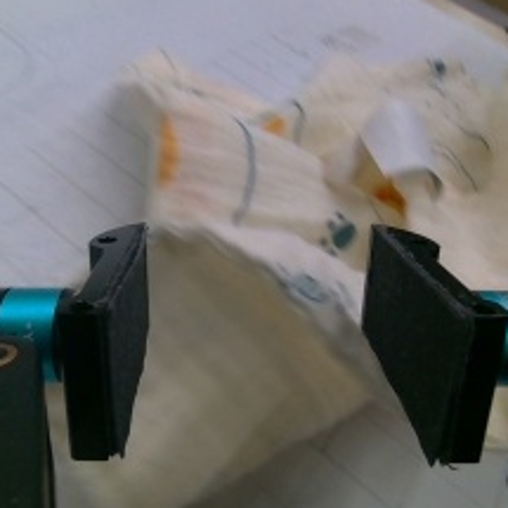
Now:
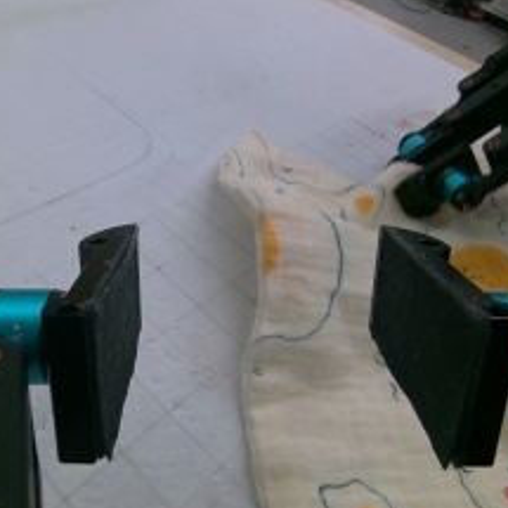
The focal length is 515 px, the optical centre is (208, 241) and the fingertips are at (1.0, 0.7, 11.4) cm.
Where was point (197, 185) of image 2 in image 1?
[86, 111]
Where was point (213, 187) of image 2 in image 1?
[105, 113]
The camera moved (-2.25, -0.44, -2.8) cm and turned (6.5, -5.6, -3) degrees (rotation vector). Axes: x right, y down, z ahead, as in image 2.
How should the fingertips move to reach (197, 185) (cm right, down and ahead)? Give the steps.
Match in image 1: (86, 111)
Lens distortion: small
Corrected for the turn = (86, 111) rotated by (-6.5, 5.6, 3) degrees = (145, 169)
Shift in x = 145 − 197 = -52 px
Pixels from centre = 145 − 208 = -63 px
Depth = (focal length × move right − pixels from centre × move ahead) / shift = (515 × (-2.25) − (-63) × (-2.8)) / (-52) = (-1158.75 − 176.4) / (-52) = -1335.15 / (-52) = 25.7 cm
Right of the camera = (x − centre x) × depth / focal length = (197 − 208) × 25.7 / 515 = -0.5 cm
Down from the camera = (y − centre y) × depth / focal length = (185 − 241) × 25.7 / 515 = -2.8 cm
Offset = (right, down, depth) − fingertips = (-0.5, -2.8, 25.7) − (1.0, 0.7, 11.4) = (-1.5, -3.5, 14.3) cm
Would closing now pinch that exact spot? no
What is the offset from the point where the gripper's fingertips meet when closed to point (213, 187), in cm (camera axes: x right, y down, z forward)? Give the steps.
Match in image 1: (105, 113)
Lens distortion: small
Corrected for the turn = (105, 113) rotated by (-6.5, 5.6, 3) degrees = (163, 171)
Shift in x = 163 − 213 = -50 px
Pixels from centre = 163 − 208 = -45 px
Depth = (focal length × move right − pixels from centre × move ahead) / shift = (515 × (-2.25) − (-45) × (-2.8)) / (-50) = (-1158.75 − 126) / (-50) = -1284.75 / (-50) = 25.7 cm
Right of the camera = (x − centre x) × depth / focal length = (213 − 208) × 25.7 / 515 = 0.2 cm
Down from the camera = (y − centre y) × depth / focal length = (187 − 241) × 25.7 / 515 = -2.7 cm
Offset = (right, down, depth) − fingertips = (0.2, -2.7, 25.7) − (1.0, 0.7, 11.4) = (-0.8, -3.4, 14.3) cm
Would closing now pinch that exact spot? no
